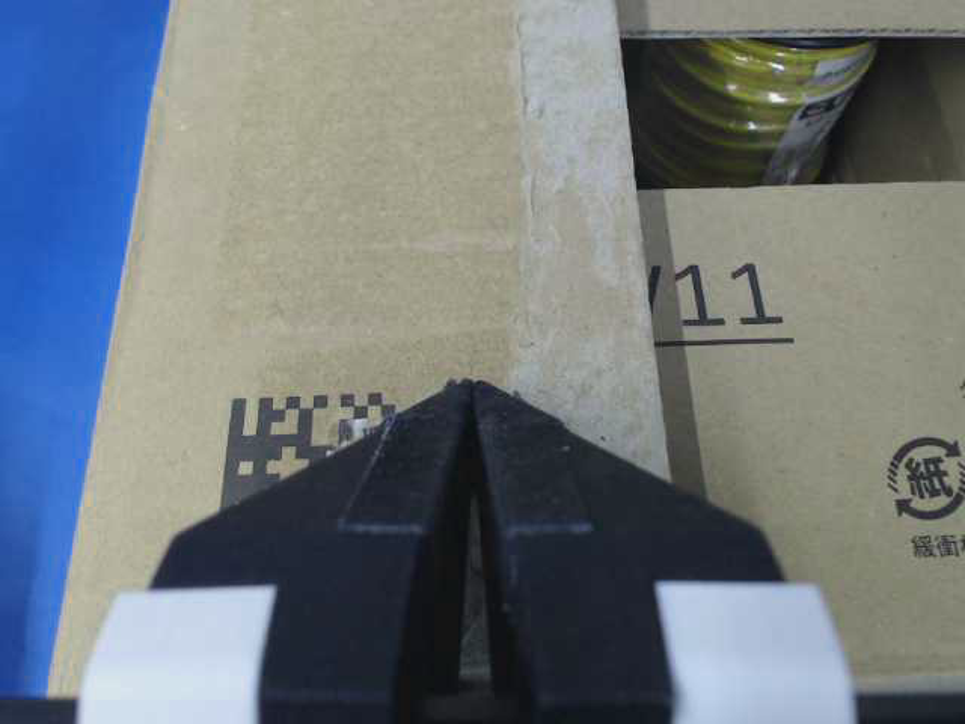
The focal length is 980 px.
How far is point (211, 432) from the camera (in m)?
0.170
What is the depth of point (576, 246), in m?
0.188
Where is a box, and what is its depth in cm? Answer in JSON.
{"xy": [386, 199], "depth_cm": 19.3}
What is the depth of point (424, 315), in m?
0.182
